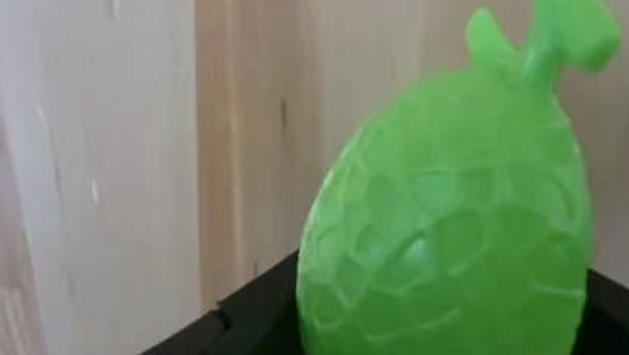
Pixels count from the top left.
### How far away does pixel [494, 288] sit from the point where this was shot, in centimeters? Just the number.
6.3

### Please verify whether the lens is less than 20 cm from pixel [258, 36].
yep

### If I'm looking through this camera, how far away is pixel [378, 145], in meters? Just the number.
0.074

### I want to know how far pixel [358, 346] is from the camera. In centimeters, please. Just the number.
7.1

